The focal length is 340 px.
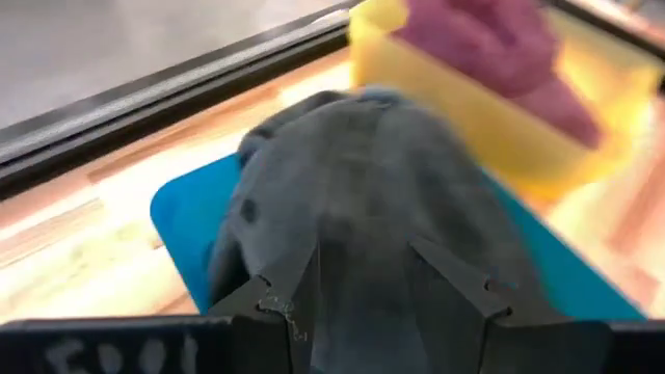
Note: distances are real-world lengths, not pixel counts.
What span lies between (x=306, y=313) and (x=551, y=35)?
301mm

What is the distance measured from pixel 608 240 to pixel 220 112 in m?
0.361

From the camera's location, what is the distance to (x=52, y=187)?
0.246 meters

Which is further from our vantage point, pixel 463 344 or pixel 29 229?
pixel 29 229

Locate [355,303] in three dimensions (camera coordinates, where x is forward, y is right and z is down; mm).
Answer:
(120, 7, 41)

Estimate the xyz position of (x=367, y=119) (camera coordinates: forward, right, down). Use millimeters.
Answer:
(150, 14, -31)

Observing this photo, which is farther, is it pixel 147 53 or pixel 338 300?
pixel 147 53

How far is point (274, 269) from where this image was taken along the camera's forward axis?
78 mm

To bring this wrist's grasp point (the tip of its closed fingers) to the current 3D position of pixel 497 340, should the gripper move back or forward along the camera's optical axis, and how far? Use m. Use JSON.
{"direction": "back", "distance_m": 0.052}

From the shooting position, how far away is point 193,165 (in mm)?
273

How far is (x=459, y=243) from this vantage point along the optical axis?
0.437 ft

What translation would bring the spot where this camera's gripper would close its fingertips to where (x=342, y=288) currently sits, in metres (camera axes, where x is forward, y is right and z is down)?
(0.011, -0.008, 0.016)

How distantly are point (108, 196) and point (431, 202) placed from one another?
23.6 cm

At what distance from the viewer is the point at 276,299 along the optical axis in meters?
0.064

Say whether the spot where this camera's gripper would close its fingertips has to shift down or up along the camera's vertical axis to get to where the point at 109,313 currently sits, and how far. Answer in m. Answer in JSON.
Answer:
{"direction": "down", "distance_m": 0.057}

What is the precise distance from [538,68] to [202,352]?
1.002 ft

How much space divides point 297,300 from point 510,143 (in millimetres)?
257

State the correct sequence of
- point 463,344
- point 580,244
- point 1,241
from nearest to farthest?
1. point 463,344
2. point 1,241
3. point 580,244

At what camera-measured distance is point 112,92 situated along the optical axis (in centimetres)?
29.9

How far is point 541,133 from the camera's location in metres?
0.248

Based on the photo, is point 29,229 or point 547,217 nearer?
point 29,229

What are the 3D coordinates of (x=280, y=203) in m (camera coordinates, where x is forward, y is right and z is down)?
(0.128, -0.021, 0.005)

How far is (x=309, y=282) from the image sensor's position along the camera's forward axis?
81mm

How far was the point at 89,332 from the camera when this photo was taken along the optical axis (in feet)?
0.115

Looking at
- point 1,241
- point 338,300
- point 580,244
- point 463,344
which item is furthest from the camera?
point 580,244

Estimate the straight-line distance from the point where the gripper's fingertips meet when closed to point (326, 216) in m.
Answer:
0.023

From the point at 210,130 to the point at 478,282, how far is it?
10.71 inches
